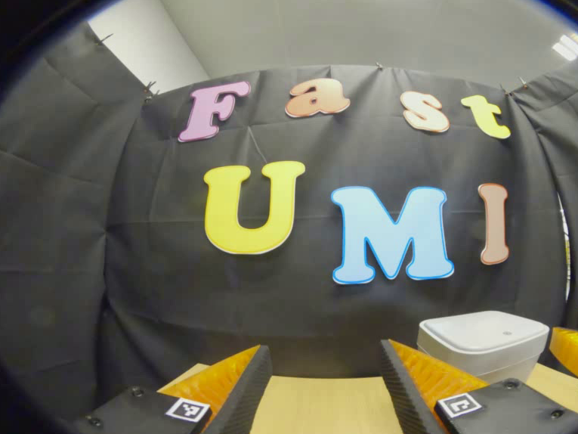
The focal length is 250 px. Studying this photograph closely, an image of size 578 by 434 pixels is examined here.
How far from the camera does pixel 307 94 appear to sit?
2.914 feet

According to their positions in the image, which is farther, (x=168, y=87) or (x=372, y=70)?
(x=168, y=87)

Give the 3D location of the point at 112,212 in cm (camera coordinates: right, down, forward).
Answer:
(-78.7, -4.8, 86.2)

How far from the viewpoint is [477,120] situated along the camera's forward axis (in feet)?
2.488

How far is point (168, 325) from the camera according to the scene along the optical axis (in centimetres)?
74.2

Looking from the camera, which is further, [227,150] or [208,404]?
[227,150]

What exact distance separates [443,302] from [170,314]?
37.77 inches

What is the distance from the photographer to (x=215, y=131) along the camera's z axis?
897 mm

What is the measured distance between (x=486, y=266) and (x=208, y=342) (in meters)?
1.034

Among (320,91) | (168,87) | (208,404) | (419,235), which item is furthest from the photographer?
(168,87)

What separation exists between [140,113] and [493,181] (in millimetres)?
1690

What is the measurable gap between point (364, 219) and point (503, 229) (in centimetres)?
55.4

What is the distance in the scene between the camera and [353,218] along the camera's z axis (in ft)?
2.339

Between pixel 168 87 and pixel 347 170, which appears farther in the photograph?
pixel 168 87

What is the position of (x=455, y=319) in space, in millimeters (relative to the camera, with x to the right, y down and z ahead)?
(368, 255, 400)

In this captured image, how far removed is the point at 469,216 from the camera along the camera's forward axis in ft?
2.172

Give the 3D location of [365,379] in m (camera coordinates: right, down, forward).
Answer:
(0.234, 0.601, 0.590)

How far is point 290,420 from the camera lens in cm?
39.3

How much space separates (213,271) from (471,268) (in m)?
0.870

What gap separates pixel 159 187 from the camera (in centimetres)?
86.5

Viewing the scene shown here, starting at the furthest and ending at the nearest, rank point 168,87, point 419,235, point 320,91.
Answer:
1. point 168,87
2. point 320,91
3. point 419,235

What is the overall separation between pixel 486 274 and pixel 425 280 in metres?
0.257

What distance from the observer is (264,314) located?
702 mm
